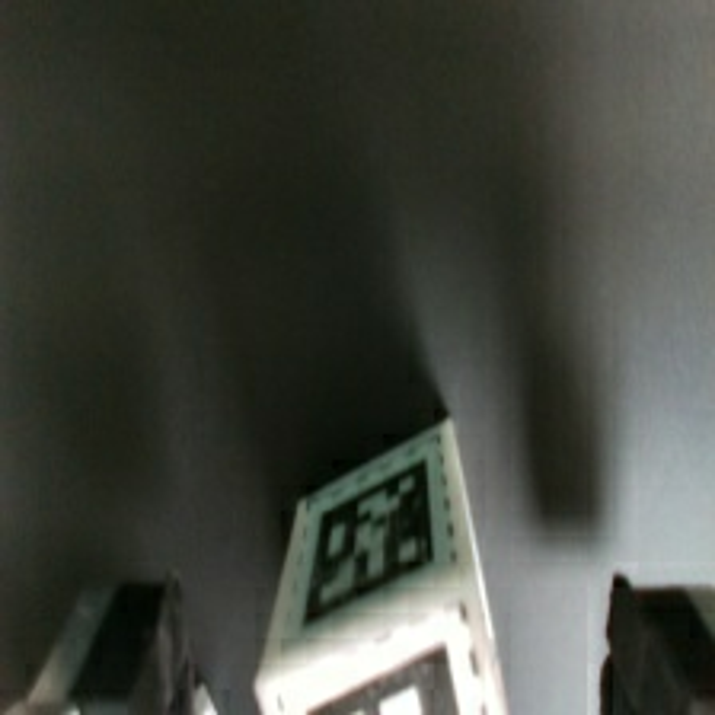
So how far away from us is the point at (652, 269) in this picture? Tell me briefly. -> From the lens, the point at (652, 269) is about 84 mm away.
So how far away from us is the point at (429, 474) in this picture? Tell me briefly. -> From the lens, the point at (429, 474) is about 82 mm away.
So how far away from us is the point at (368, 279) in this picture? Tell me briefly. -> From the lens, the point at (368, 279) is about 87 mm away.
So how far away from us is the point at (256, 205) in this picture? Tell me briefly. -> From the lens, the point at (256, 205) is about 86 mm away.
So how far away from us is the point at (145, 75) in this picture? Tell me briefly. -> From the lens, the point at (145, 75) is about 84 mm away.
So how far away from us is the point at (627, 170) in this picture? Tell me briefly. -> From the lens, the point at (627, 170) is about 82 mm away.
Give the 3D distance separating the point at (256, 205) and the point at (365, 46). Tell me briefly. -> Measured point to point, the point at (256, 205) and the point at (365, 46) are 23 mm apart.
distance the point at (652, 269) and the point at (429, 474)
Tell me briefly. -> The point at (652, 269) and the point at (429, 474) sit about 42 mm from each other.
